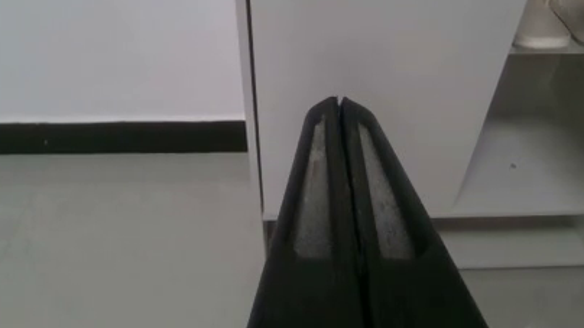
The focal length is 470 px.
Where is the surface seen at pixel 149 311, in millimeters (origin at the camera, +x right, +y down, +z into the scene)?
(-180, 185, 614)

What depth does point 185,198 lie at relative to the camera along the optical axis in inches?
28.74

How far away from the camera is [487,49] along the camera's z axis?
0.39m

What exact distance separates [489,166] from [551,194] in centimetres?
7.9

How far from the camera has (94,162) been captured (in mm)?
780

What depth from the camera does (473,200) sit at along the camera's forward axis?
575mm

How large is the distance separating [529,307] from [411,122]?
34.5 cm

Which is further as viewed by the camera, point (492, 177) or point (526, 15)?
point (492, 177)

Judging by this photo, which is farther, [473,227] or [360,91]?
[473,227]

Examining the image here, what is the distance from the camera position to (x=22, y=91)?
0.71 m

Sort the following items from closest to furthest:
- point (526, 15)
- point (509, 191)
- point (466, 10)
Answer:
point (466, 10) → point (526, 15) → point (509, 191)

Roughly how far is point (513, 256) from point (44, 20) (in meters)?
0.71

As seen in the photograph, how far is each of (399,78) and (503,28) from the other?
0.09 meters

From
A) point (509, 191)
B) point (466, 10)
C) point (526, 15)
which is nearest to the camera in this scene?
point (466, 10)

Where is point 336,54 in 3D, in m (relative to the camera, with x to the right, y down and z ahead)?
(0.036, -0.091, 0.388)

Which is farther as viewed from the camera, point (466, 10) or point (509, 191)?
point (509, 191)

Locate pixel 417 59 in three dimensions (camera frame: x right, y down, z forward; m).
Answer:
(0.106, -0.088, 0.397)

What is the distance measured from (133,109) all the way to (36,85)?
14.1 centimetres

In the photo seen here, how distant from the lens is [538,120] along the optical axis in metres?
0.67

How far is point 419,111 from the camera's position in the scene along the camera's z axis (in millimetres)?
439

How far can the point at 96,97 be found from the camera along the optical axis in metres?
0.72

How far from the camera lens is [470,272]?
0.65 meters

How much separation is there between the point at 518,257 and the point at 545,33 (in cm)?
33.0
